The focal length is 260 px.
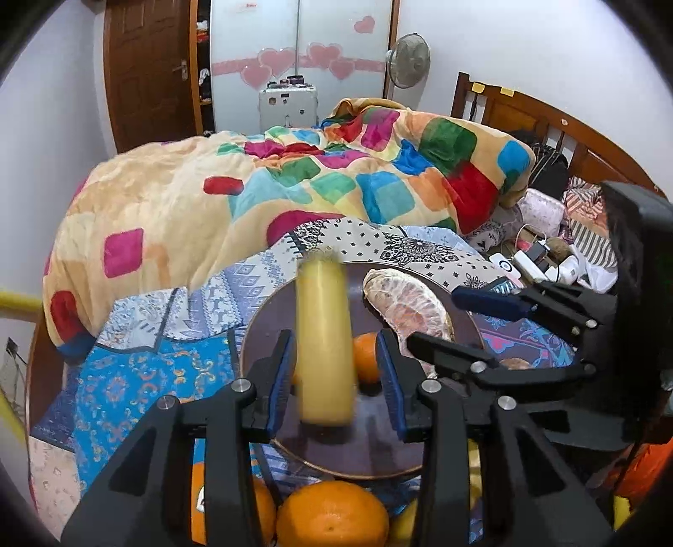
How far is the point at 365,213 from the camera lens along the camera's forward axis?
0.454m

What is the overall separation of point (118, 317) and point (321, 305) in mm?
319

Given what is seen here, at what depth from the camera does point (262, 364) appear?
92 mm

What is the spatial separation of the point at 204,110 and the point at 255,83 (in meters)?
0.404

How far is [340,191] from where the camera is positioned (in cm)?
46.8

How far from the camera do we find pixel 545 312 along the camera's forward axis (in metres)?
0.122

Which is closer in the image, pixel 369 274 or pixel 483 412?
pixel 483 412

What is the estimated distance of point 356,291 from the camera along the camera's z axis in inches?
9.48

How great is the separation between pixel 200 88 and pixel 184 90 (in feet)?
1.832

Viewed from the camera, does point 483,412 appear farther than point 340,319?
No

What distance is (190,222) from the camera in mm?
370

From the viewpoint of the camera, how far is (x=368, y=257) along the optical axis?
1.125 feet

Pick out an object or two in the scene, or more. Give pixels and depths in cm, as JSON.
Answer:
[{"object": "peeled pomelo wedge", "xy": [410, 307], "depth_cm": 20.9}, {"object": "blurred yellow banana", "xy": [323, 341], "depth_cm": 13.6}, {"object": "patchwork blanket", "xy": [294, 185], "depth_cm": 49.3}, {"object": "dark round plate", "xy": [268, 320], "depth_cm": 21.0}]

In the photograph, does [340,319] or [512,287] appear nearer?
[340,319]

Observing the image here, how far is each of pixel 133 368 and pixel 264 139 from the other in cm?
82.1

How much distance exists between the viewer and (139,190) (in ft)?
1.351

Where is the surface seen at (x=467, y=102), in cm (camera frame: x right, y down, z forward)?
(79.3, -103.2, 118.4)

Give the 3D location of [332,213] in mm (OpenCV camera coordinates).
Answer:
(-8, -93, 408)
